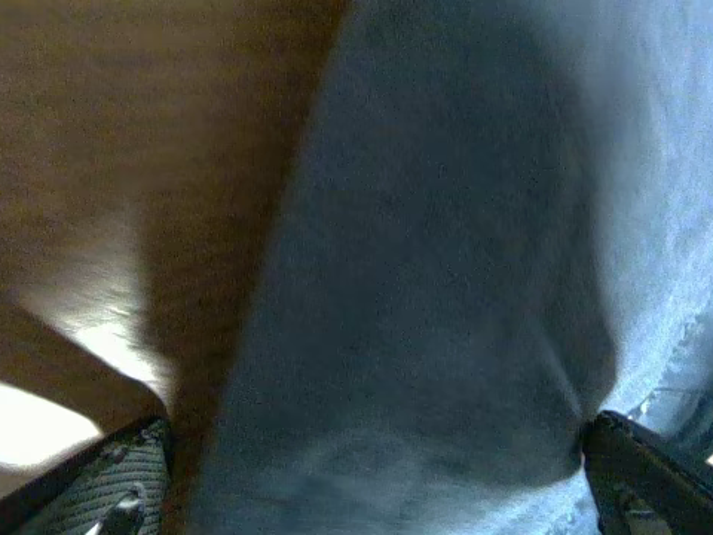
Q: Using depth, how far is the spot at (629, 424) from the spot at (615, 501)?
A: 14 mm or so.
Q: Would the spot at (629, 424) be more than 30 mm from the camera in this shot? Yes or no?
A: Yes.
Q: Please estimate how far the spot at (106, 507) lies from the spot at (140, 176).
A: ~53 mm
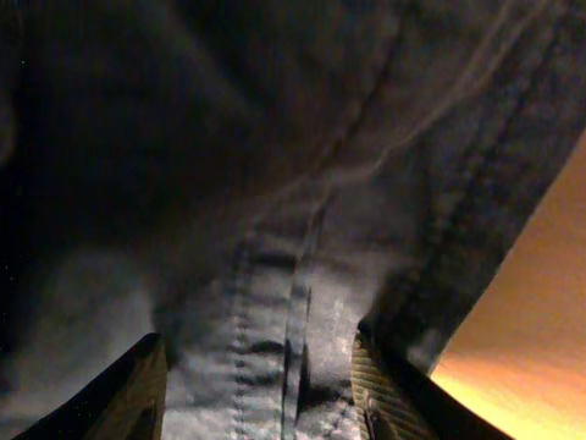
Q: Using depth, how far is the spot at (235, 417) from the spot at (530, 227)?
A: 92 mm or so.
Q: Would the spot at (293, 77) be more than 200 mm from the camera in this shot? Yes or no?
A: No.
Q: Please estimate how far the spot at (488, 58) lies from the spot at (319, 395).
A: ~92 mm
